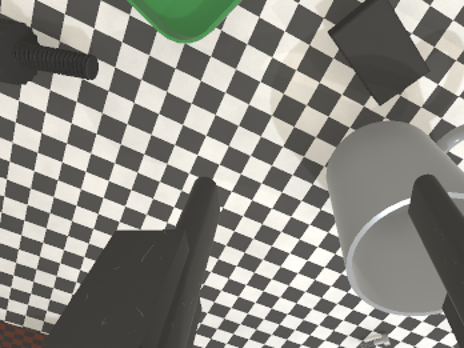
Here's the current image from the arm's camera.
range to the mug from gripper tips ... 2.7 in
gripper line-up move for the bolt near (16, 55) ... 6.8 in to the left, 1.2 in up
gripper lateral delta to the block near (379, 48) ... 1.8 in to the right
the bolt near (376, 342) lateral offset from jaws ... 3.5 in to the right
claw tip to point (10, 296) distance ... 14.7 in
